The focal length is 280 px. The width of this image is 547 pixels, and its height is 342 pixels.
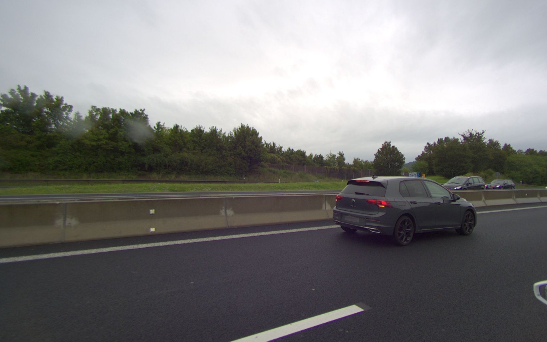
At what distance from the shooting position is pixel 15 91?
123ft

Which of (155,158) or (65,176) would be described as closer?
(65,176)

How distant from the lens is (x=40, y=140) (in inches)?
1461

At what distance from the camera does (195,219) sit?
282 inches

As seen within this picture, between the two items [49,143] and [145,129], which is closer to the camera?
[49,143]

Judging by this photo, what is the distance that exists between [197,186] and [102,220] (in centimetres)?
1919

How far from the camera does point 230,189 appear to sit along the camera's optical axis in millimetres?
24393

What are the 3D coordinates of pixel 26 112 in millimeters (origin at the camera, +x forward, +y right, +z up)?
(36004, -31911, 7446)

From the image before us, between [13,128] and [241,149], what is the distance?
1314 inches

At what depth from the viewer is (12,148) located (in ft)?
111

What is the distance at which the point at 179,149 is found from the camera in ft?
174

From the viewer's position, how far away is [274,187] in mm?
27448

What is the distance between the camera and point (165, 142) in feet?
165

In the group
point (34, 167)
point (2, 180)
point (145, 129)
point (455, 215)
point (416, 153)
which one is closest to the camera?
point (455, 215)

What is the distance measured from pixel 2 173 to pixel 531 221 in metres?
47.8

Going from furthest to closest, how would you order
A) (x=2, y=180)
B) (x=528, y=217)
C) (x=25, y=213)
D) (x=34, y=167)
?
1. (x=34, y=167)
2. (x=2, y=180)
3. (x=528, y=217)
4. (x=25, y=213)

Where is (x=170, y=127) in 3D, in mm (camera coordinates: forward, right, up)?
(51337, -19277, 8066)

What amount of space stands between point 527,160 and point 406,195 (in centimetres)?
8082

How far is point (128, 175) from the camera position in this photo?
4177cm

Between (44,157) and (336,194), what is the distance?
44.4m

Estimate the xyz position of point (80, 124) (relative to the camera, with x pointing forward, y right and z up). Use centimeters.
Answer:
(3959, -2753, 659)

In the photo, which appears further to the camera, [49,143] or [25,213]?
[49,143]

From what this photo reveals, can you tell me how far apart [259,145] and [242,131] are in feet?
15.2
